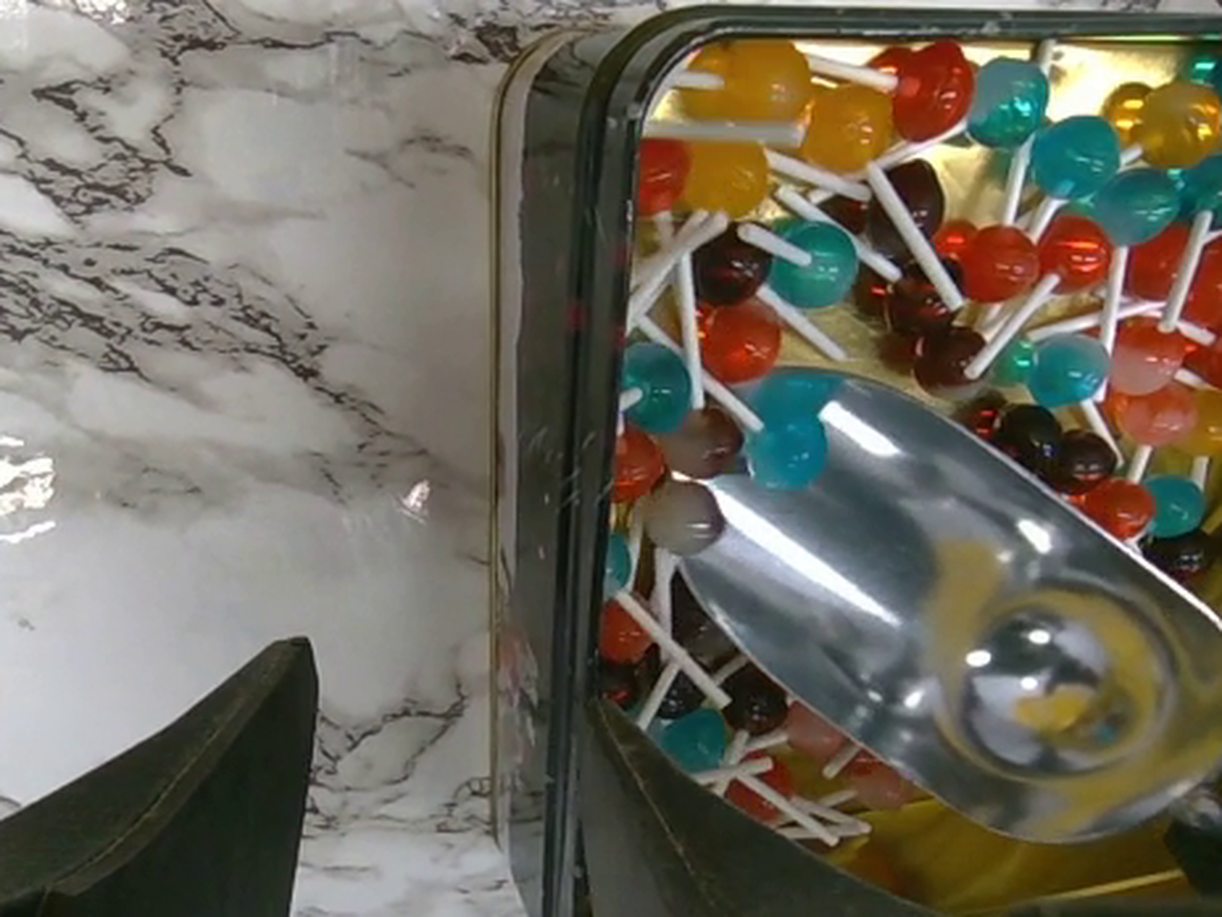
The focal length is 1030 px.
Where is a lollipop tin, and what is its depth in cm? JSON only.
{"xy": [1036, 222], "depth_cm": 18.6}
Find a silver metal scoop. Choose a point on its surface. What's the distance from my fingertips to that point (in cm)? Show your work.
Where the fingertips would meet: at (434, 723), depth ≈ 14.9 cm
Silver metal scoop: at (930, 599), depth ≈ 19.1 cm
Forward = object depth - fingertip depth = 19.1 - 14.9 = 4.2 cm
Right of the fingertips ≈ 9.1 cm
Down from the fingertips ≈ -1.7 cm
Distance = sqrt(forward^2 + right^2 + down^2) = sqrt(4.2^2 + 9.1^2 + (-1.7)^2) = 10.2 cm
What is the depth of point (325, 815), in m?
0.219
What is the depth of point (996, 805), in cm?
20.0
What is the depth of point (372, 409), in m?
0.183
